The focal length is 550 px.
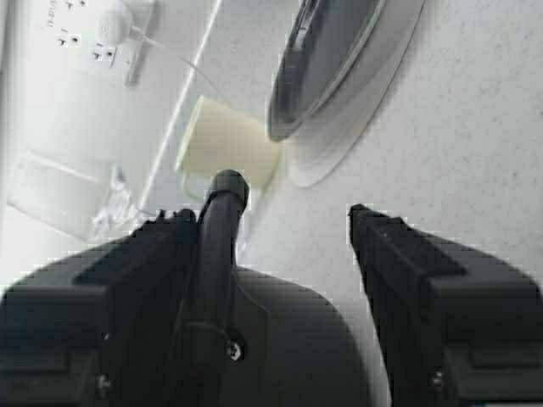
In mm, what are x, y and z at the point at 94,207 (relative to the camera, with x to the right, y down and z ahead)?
(-241, 20, 670)

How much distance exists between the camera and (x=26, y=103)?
1.910ft

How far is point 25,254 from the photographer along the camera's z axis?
74.9 cm

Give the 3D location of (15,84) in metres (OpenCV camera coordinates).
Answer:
(-0.286, -0.112, 0.567)

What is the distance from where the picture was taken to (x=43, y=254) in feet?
2.448

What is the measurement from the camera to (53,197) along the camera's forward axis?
670mm

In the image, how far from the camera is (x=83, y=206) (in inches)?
26.54

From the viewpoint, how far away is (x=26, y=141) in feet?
2.025

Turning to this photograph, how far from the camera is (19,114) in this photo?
593 millimetres

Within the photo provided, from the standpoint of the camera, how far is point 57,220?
2.273 ft

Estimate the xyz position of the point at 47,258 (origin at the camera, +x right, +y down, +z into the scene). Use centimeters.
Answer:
(-33.6, 9.3, 75.4)

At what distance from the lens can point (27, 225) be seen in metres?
0.711
